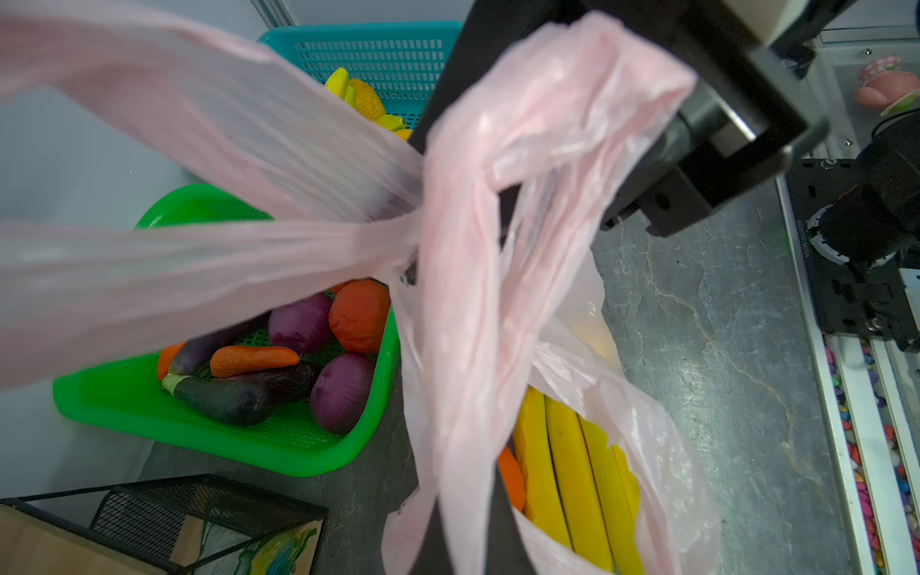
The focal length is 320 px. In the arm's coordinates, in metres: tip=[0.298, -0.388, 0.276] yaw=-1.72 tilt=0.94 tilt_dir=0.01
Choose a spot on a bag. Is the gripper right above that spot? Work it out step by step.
Bag: pixel (560, 118)
Going straight down, the gripper lands at: (516, 457)
Gap right in the image ≈ 0.031 m
Gap up in the image ≈ 0.053 m
Image right, in the arm's axes = (cos(yaw), sin(yaw)) = (cos(-1.72), sin(-1.72)) = (-0.149, -0.989)
Image up, in the arm's axes = (-sin(yaw), cos(yaw)) = (0.989, -0.149)
Move = gap right × image right + gap up × image up = 0.031 × (-0.149, -0.989) + 0.053 × (0.989, -0.149) = (0.048, -0.039) m
Goal = tip + move = (0.298, -0.388) + (0.048, -0.039) = (0.346, -0.427) m
Distance to move = √(0.048² + (-0.039)²) = 0.062 m
Lined up (within 0.02 m)? 0.062 ≥ 0.02, so no
